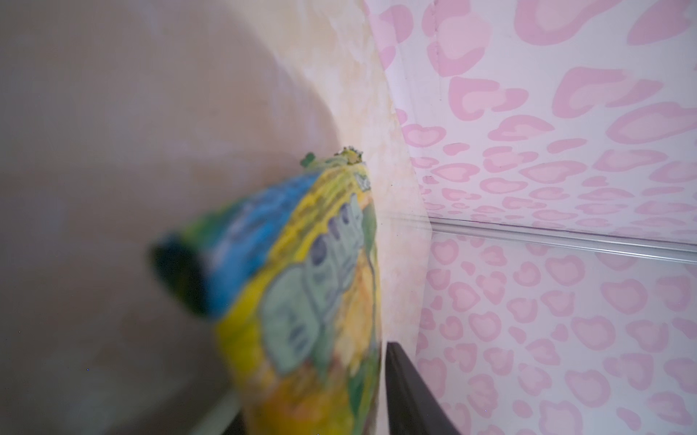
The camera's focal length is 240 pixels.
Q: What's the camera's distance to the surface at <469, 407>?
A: 596 millimetres.
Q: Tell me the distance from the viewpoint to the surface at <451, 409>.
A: 609 millimetres.
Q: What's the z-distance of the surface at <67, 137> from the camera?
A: 49 millimetres.
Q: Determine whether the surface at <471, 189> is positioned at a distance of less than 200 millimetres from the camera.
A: No.
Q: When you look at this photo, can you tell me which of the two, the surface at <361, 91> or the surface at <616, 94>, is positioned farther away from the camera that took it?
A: The surface at <616, 94>.
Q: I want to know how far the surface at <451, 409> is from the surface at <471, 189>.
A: 519 millimetres.
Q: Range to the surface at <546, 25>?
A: 185 millimetres.
